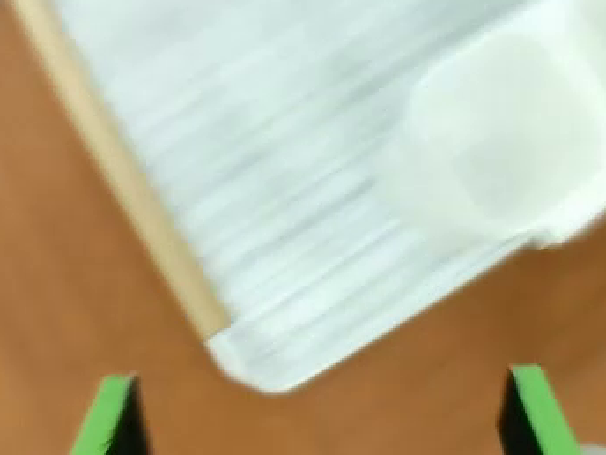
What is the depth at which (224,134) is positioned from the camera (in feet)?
1.25

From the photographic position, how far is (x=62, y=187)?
375 mm

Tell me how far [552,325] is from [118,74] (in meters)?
0.32

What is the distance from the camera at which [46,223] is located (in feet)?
1.22

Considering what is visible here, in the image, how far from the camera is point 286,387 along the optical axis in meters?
0.36

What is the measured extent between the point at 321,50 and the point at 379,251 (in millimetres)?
132

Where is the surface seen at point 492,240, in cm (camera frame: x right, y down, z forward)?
(7.3, 0.5, 24.0)

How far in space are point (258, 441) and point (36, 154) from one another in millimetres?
223

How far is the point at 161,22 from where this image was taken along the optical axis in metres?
0.39

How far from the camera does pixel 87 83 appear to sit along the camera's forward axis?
24.7 cm

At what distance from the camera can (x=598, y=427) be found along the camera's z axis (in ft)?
1.24

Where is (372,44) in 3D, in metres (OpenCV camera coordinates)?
(0.045, -0.117, 0.397)

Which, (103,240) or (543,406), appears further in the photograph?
(103,240)

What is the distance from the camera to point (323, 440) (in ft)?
1.19

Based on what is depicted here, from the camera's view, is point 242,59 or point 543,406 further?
point 242,59

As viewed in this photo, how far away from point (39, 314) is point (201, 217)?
116mm

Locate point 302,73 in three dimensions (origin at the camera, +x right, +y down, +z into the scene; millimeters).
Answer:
(-1, -96, 391)

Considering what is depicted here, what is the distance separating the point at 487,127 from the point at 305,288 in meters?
0.17

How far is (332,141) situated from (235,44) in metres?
0.09

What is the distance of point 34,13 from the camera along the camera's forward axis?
0.25 m

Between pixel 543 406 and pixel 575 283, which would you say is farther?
pixel 575 283
